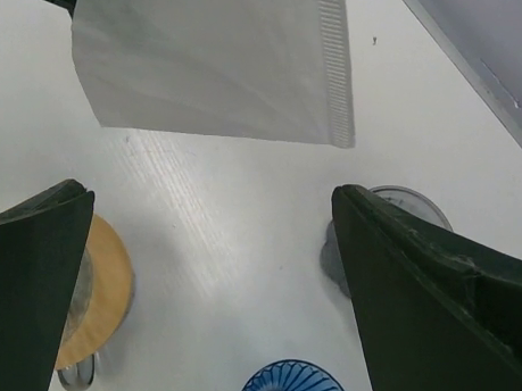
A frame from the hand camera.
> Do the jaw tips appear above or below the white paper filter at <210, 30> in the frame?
Below
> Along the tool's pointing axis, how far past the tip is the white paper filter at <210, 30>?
About 3.7 centimetres
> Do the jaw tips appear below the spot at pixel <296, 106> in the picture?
Yes
